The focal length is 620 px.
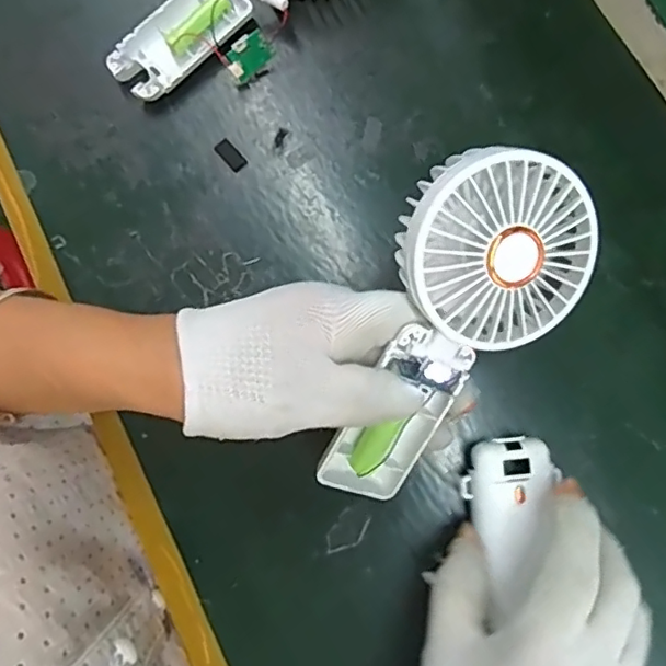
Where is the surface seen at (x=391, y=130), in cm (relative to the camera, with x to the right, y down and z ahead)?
(3.9, -13.1, 38.6)

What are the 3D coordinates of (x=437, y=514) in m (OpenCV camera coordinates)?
(0.060, 0.100, 0.352)

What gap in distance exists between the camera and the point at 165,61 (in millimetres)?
403

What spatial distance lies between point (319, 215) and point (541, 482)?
202 mm

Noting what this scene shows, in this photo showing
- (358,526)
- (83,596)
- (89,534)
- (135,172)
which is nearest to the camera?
(83,596)

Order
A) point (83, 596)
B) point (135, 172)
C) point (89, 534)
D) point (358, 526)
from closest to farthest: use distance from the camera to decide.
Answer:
point (83, 596)
point (89, 534)
point (358, 526)
point (135, 172)

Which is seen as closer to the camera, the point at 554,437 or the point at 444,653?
the point at 444,653

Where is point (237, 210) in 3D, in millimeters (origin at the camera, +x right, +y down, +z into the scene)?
(-58, -78, 387)

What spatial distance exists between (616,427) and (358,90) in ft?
0.86

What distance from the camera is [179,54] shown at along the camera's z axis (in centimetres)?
40.0

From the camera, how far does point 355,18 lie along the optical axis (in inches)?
16.01

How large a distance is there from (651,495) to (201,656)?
0.26 meters

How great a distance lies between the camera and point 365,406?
274 mm

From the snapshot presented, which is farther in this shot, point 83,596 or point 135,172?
point 135,172

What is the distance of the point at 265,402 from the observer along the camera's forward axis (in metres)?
0.26

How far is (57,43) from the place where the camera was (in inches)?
16.70

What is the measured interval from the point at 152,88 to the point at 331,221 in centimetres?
14.0

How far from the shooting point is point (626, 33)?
1.257ft

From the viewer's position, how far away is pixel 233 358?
0.863ft

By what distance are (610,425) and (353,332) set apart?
177mm

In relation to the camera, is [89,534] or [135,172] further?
[135,172]

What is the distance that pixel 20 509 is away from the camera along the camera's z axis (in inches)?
10.58

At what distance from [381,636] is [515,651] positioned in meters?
0.11
